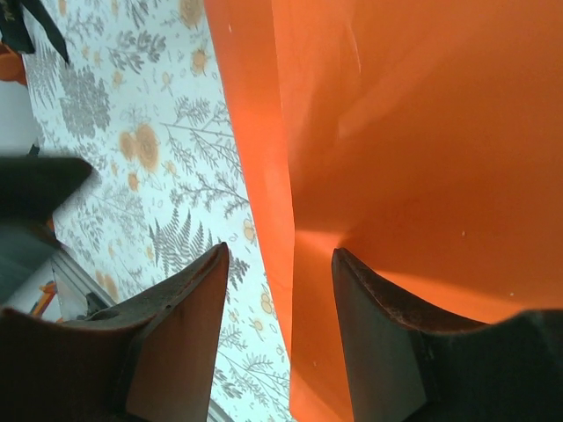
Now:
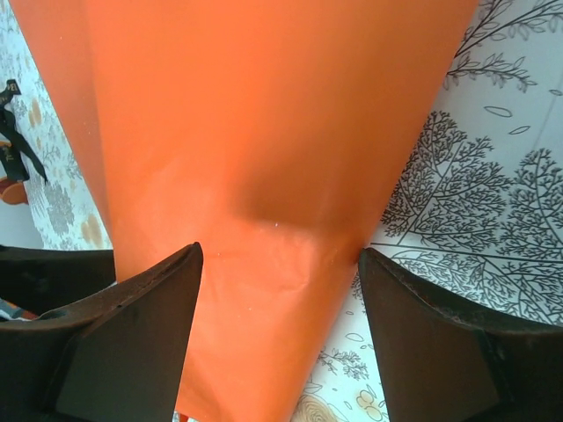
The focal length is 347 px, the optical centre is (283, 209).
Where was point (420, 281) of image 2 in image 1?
on the gripper
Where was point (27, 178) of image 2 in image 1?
[32, 50]
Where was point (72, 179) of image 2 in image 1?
[119, 70]
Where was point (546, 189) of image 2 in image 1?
out of view
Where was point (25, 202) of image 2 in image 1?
[22, 82]
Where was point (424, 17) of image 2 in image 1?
out of view
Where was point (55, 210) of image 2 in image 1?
[76, 104]
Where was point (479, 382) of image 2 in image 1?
on the gripper
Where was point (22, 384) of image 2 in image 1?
on the gripper
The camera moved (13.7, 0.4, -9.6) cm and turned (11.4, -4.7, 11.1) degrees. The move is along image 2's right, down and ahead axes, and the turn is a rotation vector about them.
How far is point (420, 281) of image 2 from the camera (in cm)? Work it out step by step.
In image 1: it moves with the camera, so can't triangulate
Depth by eye ≈ 10.2 cm
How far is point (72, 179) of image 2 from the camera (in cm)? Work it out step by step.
In image 1: (119, 70)
Lens distortion: small
Corrected for the turn = (119, 70) rotated by (-11.4, 4.7, -11.1) degrees = (144, 176)
Disparity in x = 144 − 72 = 72 px
Pixels from centre = 144 − 283 = -139 px
Depth = (focal length × move right − pixels from centre × move ahead) ÷ disparity = (347 × 13.7 − (-139) × (-9.6)) ÷ 72 = (4753.9 − 1334.4) ÷ 72 = 3419.5 ÷ 72 = 47.5 cm
